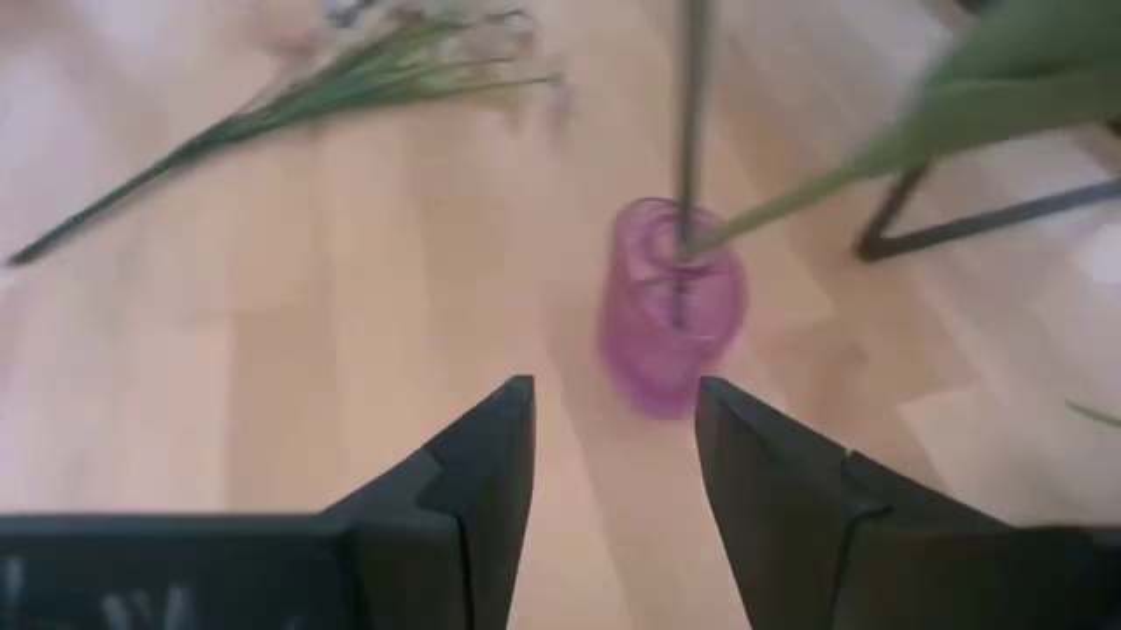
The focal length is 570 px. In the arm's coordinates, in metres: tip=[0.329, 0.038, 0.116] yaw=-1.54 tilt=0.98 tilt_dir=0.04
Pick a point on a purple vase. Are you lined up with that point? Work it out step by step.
Purple vase: at (668, 335)
Spot straight below the gripper: (589, 557)
Error right in the picture ≈ 0.027 m
Error up in the picture ≈ 0.061 m
Picture right, in the arm's axes = (cos(yaw), sin(yaw)) = (cos(-1.54), sin(-1.54)) = (0.031, -1.000)
Picture up, in the arm's axes = (-sin(yaw), cos(yaw)) = (1.000, 0.031)
Move = error right · picture right + error up · picture up = 0.027 · (0.031, -1.000) + 0.061 · (1.000, 0.031) = (0.062, -0.025) m
Goal = tip + move = (0.329, 0.038) + (0.062, -0.025) = (0.391, 0.013) m
Length of the move = √(0.062² + (-0.025)²) = 0.067 m
Lined up (within 0.02 m)? 0.067 ≥ 0.02, so no
